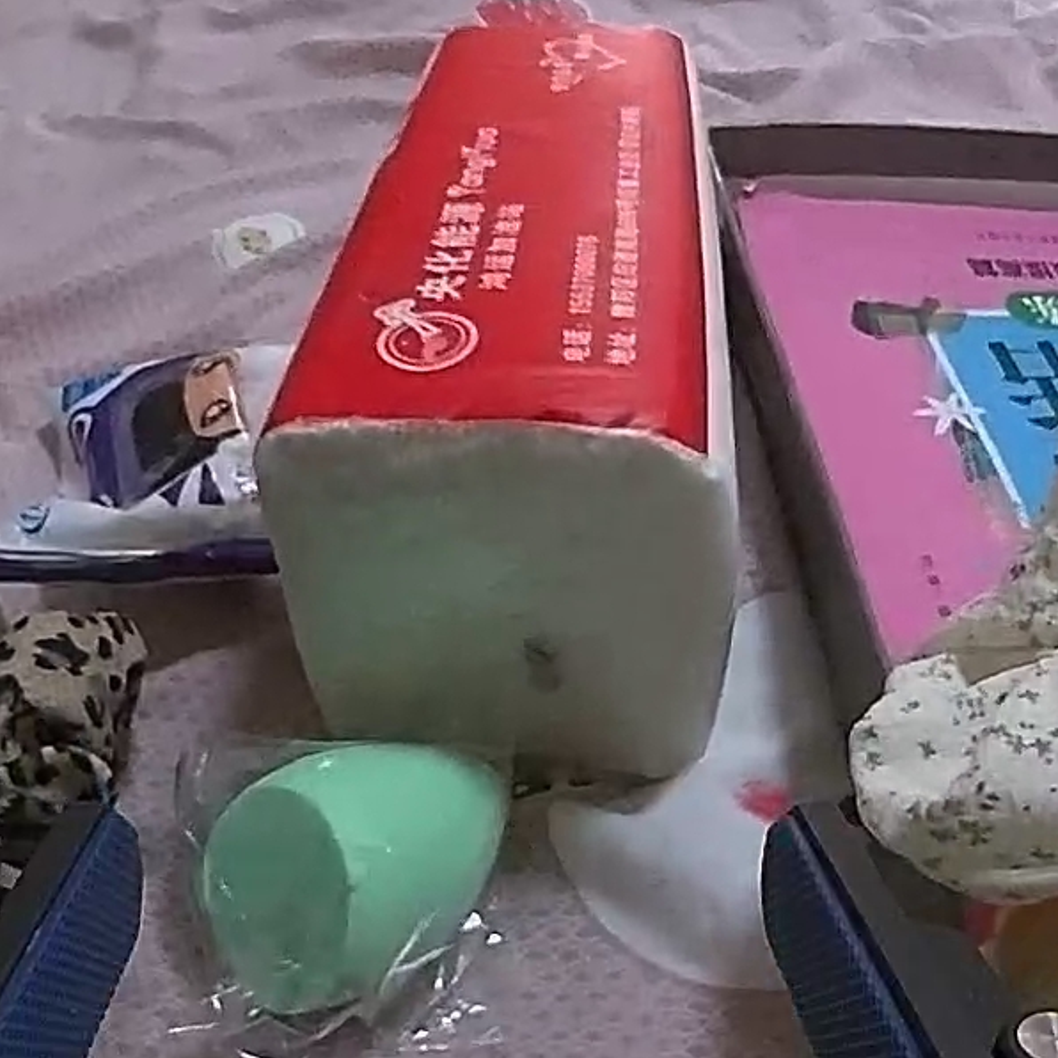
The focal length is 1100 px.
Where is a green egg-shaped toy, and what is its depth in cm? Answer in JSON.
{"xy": [355, 856], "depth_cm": 16.3}
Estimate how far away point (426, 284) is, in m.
0.188
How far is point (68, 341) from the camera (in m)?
0.332
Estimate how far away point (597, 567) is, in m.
0.174
